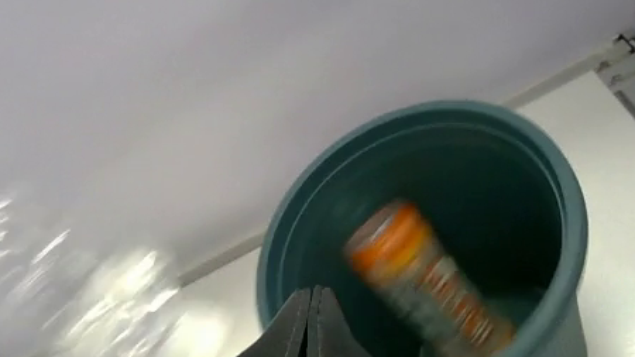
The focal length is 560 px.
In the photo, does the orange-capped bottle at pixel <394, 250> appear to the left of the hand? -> no
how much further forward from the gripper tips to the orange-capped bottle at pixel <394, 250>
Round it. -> 18 cm.
